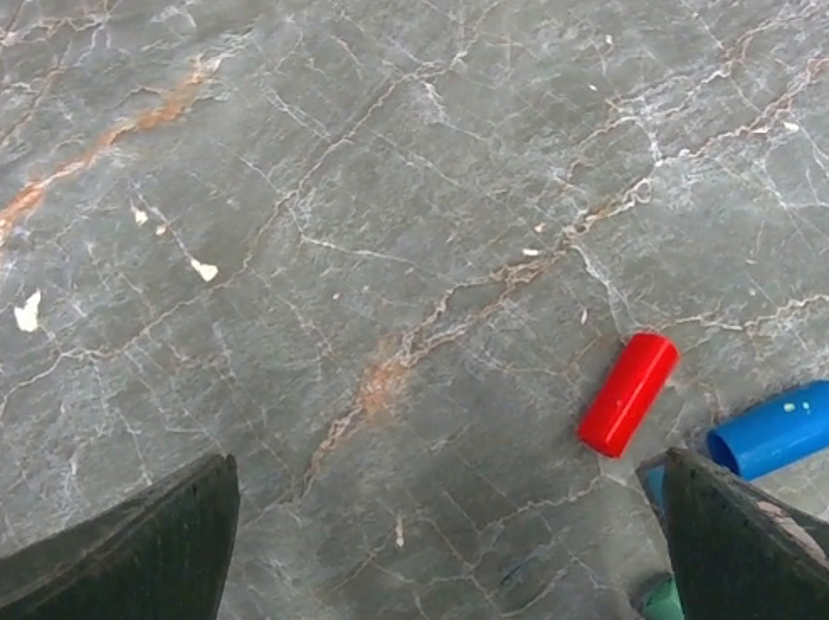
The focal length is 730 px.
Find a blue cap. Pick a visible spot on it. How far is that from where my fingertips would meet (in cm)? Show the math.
Where the fingertips would meet: pixel (448, 469), depth ≈ 14.9 cm
Blue cap: pixel (801, 422), depth ≈ 16.6 cm
Ahead = object depth − fingertip depth = 16.6 − 14.9 = 1.7 cm
Right of the fingertips ≈ 8.1 cm
Down from the fingertips ≈ -0.9 cm
Distance = √(ahead² + right² + down²) = √(1.7² + 8.1² + (-0.9)²) = 8.3 cm
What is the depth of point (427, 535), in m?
0.18
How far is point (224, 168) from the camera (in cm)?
19.6
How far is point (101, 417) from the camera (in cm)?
18.3
